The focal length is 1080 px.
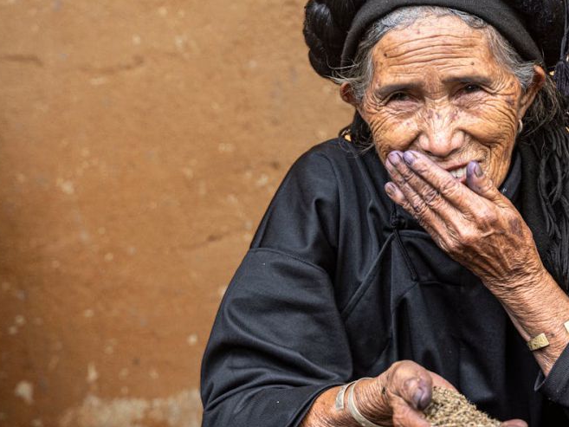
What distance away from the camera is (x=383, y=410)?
228 cm

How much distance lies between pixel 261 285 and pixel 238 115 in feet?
4.18

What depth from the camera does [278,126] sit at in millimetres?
3841

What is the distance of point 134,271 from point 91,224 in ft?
0.74

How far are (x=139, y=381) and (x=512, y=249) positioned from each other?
6.18 ft

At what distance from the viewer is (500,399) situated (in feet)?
8.99

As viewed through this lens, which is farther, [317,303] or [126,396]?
[126,396]

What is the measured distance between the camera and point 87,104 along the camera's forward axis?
3745mm

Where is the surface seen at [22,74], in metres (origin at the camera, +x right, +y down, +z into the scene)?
(-0.90, -0.47, 3.70)

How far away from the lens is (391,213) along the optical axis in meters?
2.76

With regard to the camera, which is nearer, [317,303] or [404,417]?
[404,417]

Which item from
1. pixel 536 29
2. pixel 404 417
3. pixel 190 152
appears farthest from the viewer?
pixel 190 152

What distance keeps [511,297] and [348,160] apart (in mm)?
609

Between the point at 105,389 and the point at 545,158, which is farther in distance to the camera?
the point at 105,389

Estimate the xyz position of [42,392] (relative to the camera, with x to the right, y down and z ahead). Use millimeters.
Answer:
(-872, 644, 3896)

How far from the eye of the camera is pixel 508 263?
2462 millimetres

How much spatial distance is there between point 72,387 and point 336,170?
1.58 meters

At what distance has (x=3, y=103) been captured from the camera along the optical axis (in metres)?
3.71

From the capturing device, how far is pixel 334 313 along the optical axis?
8.76ft

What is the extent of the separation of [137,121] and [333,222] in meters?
1.24

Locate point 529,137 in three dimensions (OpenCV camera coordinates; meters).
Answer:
(0.64, -0.20, 2.83)

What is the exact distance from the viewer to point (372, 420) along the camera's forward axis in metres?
2.34

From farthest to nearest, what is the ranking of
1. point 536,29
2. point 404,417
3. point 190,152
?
point 190,152, point 536,29, point 404,417
